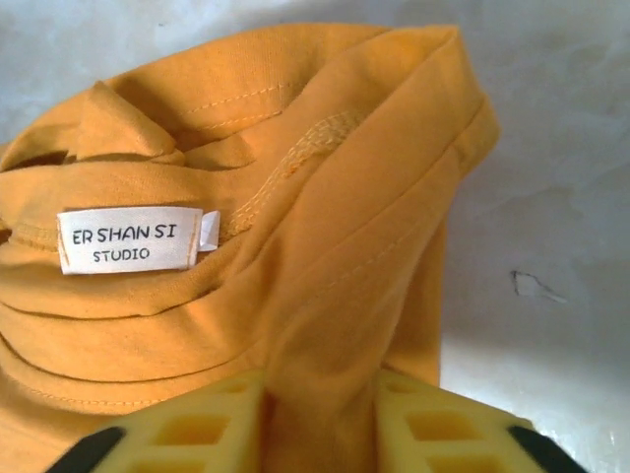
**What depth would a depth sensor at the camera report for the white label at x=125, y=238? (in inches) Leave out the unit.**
4.4

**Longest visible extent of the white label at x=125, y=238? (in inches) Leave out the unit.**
1.5

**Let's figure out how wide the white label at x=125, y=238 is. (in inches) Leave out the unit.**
0.7

